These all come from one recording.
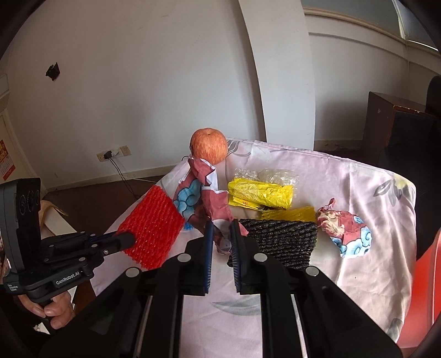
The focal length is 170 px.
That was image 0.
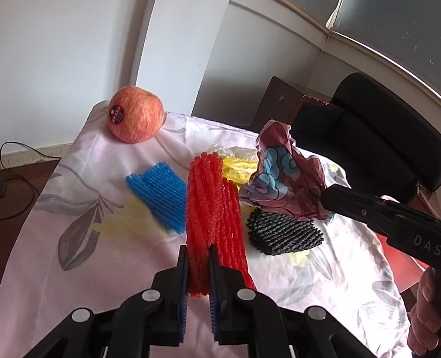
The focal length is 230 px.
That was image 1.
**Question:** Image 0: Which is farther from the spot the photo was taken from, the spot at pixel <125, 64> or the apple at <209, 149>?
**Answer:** The spot at pixel <125, 64>

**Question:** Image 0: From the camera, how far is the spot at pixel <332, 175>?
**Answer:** 0.257 m

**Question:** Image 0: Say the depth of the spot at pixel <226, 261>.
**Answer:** 0.202 m

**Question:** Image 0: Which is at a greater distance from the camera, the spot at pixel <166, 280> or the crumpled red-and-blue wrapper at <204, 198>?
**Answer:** The crumpled red-and-blue wrapper at <204, 198>

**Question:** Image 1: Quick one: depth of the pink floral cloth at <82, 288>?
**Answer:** 0.138 m

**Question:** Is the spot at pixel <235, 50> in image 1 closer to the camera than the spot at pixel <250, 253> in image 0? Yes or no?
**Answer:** No

